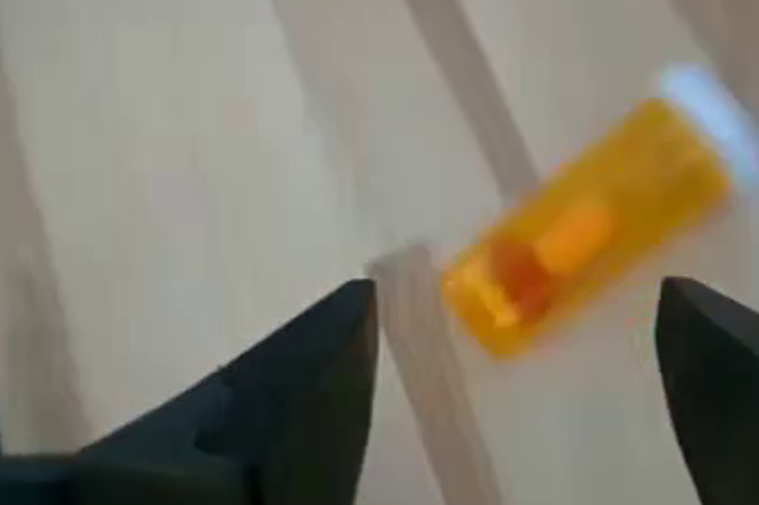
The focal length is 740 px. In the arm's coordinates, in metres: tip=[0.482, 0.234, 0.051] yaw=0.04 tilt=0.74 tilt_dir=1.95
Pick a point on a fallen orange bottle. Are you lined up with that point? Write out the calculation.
Fallen orange bottle: pixel (590, 227)
Going straight down, the gripper lands at: (566, 343)
Error right in the picture: about 0.007 m
Error up in the picture: about 0.022 m
Picture right, in the arm's axes = (cos(yaw), sin(yaw)) = (cos(0.04), sin(0.04)) = (0.999, 0.040)
Picture up, in the arm's axes = (-sin(yaw), cos(yaw)) = (-0.040, 0.999)
Move = error right * picture right + error up * picture up = 0.007 * (0.999, 0.040) + 0.022 * (-0.040, 0.999) = (0.006, 0.022) m
Goal = tip + move = (0.482, 0.234) + (0.006, 0.022) = (0.488, 0.256) m
Distance to move = sqrt(0.006^2 + 0.022^2) = 0.023 m
Lined up (within 0.02 m)? 0.023 >= 0.02, so no
